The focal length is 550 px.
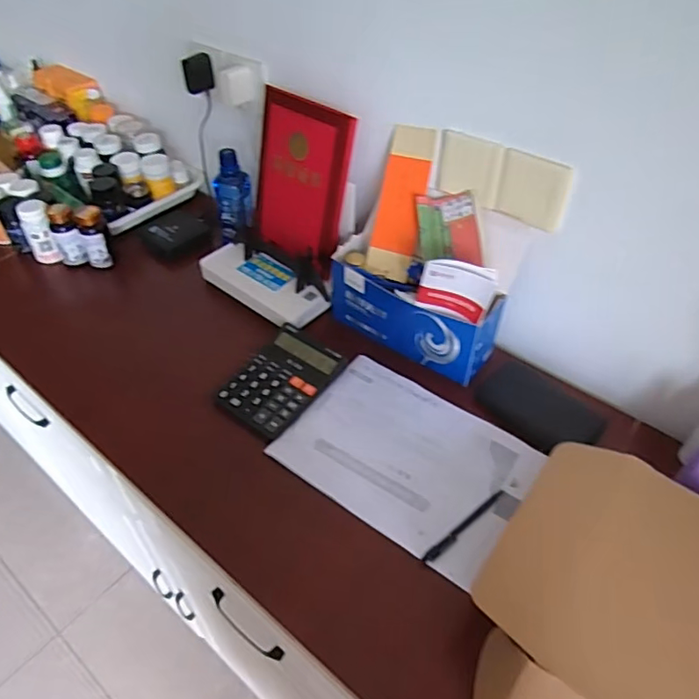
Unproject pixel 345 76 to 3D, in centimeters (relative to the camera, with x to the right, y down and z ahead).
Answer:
(-1.2, -79.8, 160.0)

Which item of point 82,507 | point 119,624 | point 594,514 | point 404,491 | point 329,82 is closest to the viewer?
point 594,514

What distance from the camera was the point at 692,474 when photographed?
0.632 m

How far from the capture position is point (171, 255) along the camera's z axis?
981 mm

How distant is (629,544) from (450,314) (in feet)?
1.076

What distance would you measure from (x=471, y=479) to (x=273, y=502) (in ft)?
0.791

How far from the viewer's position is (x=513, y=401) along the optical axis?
2.530 ft

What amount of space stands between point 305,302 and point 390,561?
410mm

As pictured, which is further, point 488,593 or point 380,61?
point 380,61

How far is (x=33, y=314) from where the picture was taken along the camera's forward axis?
94.7 centimetres

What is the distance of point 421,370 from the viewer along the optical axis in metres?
0.803

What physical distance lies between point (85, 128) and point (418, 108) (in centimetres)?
81.9

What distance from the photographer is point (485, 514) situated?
0.631 metres

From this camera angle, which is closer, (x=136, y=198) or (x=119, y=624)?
(x=136, y=198)

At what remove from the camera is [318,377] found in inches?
30.28

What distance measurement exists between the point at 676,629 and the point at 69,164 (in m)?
1.178

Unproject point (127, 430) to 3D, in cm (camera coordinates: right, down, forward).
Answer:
(-29.4, 10.8, 72.4)

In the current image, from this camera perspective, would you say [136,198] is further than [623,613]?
Yes

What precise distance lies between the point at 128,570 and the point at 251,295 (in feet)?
2.862

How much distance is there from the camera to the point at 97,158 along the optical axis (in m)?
1.042

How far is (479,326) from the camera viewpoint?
69.3cm

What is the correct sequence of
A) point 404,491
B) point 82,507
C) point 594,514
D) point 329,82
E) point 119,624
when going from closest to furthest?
point 594,514 < point 404,491 < point 119,624 < point 82,507 < point 329,82

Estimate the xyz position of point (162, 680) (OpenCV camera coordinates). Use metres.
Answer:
(-0.408, 0.723, 1.195)
